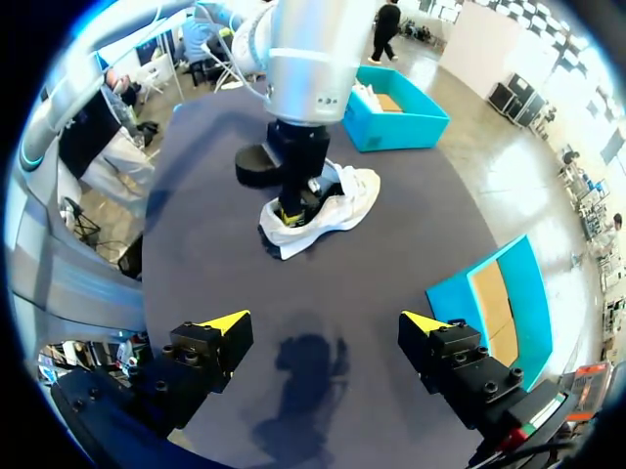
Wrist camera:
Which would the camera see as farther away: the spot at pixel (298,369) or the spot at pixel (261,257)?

the spot at pixel (261,257)

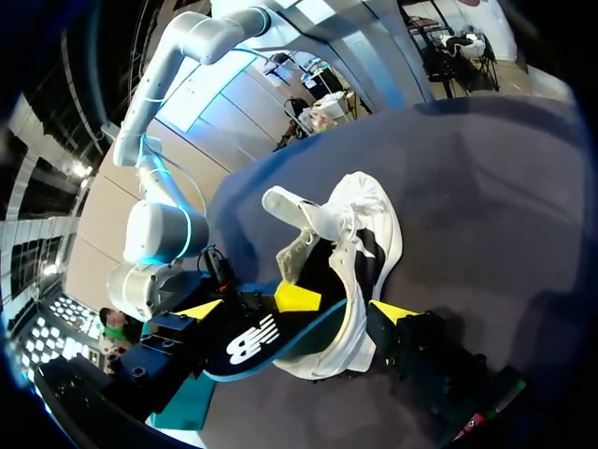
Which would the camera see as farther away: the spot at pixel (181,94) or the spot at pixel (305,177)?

the spot at pixel (181,94)

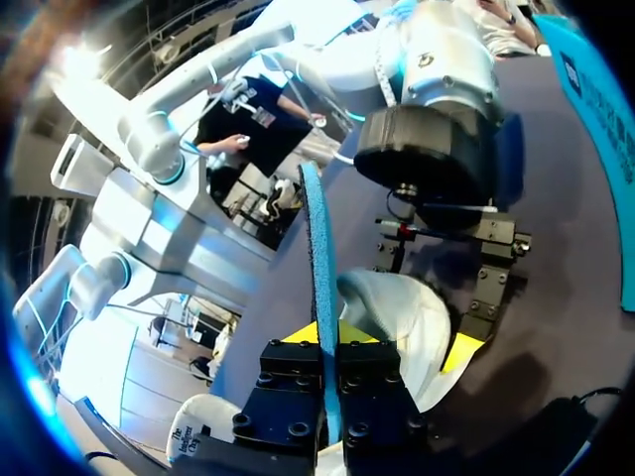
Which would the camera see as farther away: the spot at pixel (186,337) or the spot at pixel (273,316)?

the spot at pixel (186,337)

